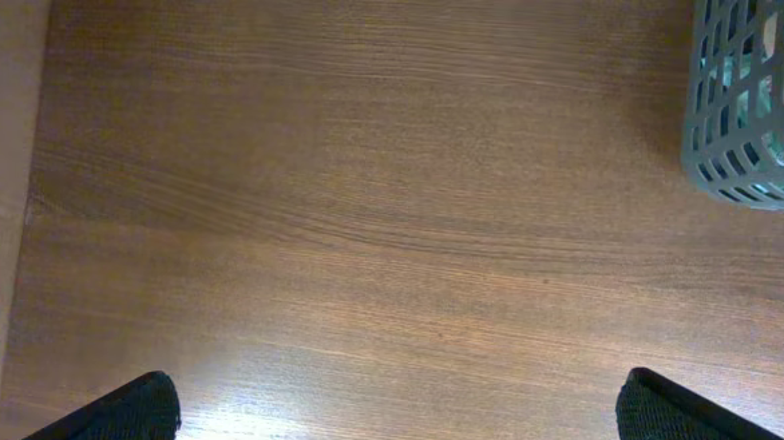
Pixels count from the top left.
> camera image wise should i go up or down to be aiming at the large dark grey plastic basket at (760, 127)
up
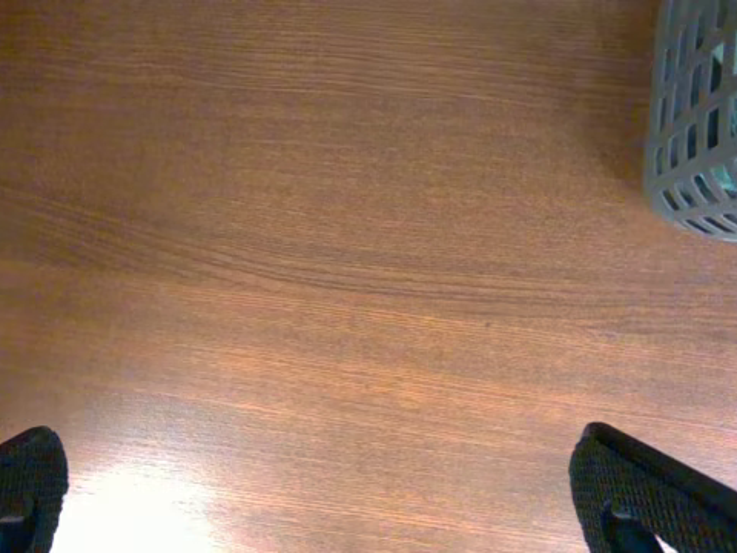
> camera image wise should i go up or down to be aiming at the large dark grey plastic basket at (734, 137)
up
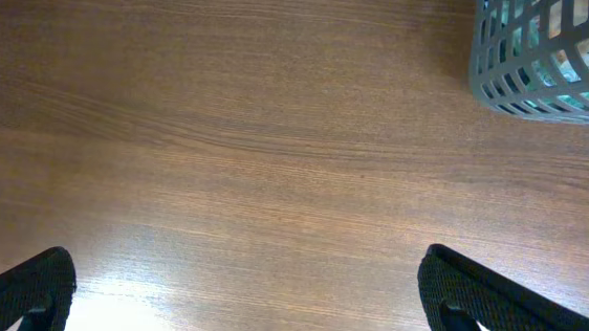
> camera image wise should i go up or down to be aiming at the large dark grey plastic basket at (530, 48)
up
